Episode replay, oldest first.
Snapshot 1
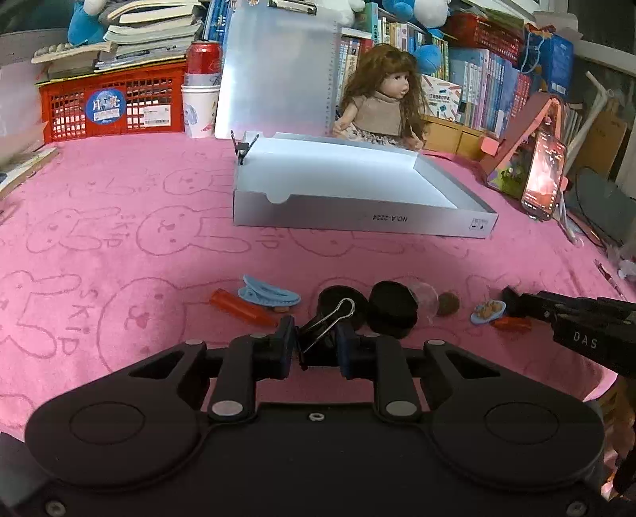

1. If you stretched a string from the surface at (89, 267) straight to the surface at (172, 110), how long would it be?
Approximately 43.0 centimetres
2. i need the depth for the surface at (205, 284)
Approximately 19.4 centimetres
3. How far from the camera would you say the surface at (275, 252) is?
Approximately 23.7 centimetres
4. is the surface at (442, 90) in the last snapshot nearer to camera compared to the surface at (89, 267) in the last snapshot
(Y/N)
N
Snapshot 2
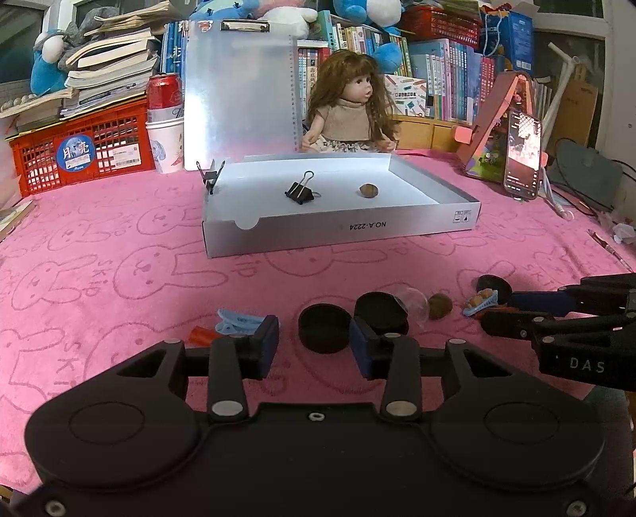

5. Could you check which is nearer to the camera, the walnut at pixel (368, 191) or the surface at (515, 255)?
The surface at (515, 255)
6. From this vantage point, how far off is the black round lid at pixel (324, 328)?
Approximately 16.9 centimetres
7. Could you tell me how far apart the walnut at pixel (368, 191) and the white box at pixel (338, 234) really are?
Approximately 12.9 centimetres
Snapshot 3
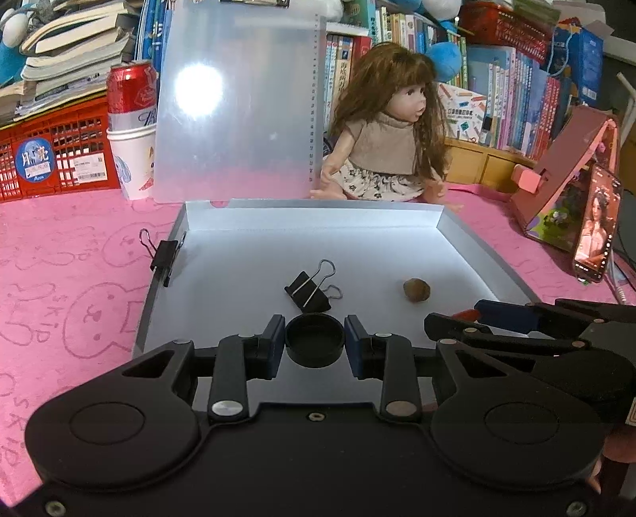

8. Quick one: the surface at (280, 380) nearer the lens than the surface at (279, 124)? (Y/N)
Y
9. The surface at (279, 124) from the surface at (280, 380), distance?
Approximately 31.3 centimetres
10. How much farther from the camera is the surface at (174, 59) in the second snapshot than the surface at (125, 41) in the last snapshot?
17.7 centimetres
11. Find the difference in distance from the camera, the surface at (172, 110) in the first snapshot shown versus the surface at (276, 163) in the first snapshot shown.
Approximately 9.3 centimetres
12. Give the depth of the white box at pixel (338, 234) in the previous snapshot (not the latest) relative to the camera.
Approximately 26.8 centimetres
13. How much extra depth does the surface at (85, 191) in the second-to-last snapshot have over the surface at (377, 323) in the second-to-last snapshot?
Approximately 24.4 centimetres
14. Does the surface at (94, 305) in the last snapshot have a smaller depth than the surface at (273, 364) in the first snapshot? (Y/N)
N
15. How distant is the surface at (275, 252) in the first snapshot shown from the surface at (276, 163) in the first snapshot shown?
Approximately 19.8 centimetres
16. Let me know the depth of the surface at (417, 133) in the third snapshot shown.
Approximately 37.1 centimetres
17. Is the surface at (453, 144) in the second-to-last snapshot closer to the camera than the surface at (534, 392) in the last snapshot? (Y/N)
N
